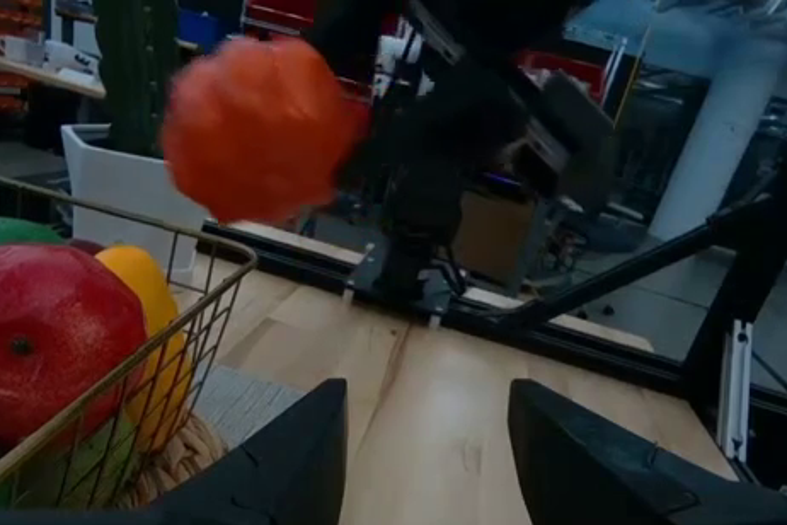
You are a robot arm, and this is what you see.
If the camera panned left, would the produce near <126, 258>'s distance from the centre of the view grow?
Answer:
no
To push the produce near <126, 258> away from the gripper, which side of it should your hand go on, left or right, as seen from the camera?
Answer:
right
